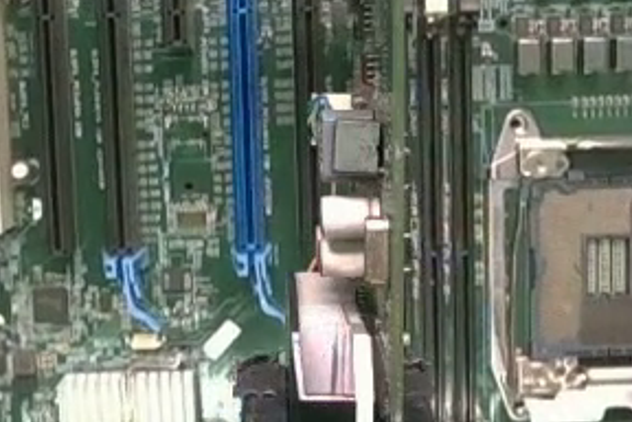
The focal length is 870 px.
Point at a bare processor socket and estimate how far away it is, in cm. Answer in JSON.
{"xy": [611, 258], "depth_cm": 28.1}
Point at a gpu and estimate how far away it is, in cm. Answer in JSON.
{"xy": [334, 390], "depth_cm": 12.3}
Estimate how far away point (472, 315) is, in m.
0.281
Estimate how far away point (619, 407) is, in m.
0.274
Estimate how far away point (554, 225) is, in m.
0.279
